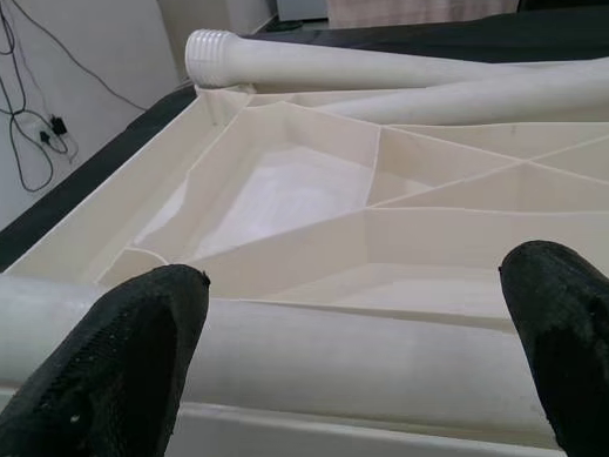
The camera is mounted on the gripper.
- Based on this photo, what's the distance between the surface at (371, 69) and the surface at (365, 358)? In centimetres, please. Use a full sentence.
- A straight line from the surface at (371, 69) to the surface at (365, 358) would be 29.5 centimetres long.
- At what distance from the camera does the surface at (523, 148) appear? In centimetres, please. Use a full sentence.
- The surface at (523, 148) lies at roughly 30.8 centimetres from the camera.
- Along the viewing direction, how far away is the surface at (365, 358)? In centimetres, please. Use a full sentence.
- Along the camera's viewing axis, the surface at (365, 358) is 14.3 centimetres out.
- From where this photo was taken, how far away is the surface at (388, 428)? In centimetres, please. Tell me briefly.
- The surface at (388, 428) sits 14.0 centimetres from the camera.
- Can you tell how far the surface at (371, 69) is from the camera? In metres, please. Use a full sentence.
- The camera sees the surface at (371, 69) at a depth of 0.384 metres.
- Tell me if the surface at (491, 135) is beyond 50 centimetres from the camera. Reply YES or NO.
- NO
